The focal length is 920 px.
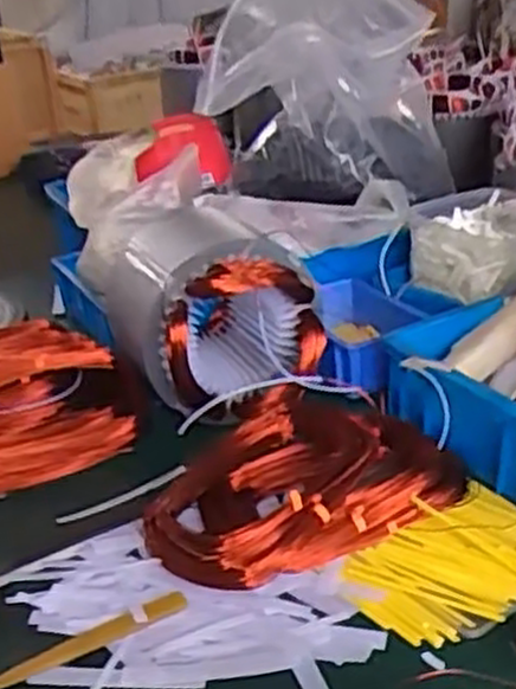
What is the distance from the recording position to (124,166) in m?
1.08

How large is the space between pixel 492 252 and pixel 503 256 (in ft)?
0.04

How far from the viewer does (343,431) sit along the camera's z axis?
716 millimetres

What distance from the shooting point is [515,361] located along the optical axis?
2.543ft

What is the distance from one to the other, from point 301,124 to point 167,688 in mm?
655

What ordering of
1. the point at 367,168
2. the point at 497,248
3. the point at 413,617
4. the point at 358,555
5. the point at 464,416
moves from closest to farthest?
the point at 413,617 < the point at 358,555 < the point at 464,416 < the point at 497,248 < the point at 367,168

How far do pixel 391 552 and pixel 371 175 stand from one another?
447 millimetres

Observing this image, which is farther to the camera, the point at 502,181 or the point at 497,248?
the point at 502,181

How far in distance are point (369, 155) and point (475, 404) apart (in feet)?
1.25

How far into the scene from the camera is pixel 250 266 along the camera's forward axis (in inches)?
28.70

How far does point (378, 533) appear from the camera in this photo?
629 millimetres

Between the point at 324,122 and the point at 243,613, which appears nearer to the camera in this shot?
the point at 243,613

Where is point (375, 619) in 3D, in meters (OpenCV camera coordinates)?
(0.075, 0.175, 0.566)

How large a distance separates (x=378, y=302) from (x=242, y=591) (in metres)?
0.40

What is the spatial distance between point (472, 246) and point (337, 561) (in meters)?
0.38

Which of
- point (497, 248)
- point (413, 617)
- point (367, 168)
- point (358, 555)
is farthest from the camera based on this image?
point (367, 168)

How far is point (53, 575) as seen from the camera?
62.9cm

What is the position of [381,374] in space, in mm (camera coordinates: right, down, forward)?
(105, 26, 775)

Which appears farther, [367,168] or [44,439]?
[367,168]

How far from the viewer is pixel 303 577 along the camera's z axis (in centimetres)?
61.3

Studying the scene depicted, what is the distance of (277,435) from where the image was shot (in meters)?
0.71

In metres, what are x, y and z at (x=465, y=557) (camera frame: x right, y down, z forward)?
(0.142, 0.144, 0.607)

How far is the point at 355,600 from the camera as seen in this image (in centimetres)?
57.8
